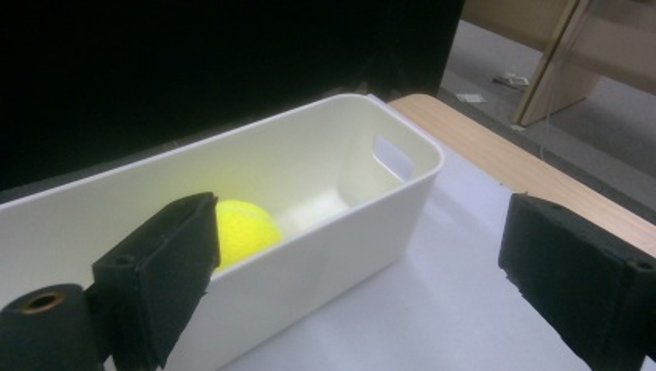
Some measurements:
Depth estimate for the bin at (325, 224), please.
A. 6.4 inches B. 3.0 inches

A

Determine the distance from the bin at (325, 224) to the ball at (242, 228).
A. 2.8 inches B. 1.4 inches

A

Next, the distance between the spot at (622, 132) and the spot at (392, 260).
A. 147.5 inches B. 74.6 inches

B

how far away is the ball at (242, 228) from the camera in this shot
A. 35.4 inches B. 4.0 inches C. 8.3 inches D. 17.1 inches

C

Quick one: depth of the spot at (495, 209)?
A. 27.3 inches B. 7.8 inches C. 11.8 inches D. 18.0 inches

C

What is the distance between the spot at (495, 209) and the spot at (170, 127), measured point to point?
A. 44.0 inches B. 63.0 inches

A

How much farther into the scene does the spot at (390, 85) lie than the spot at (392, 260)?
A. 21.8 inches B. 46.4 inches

B

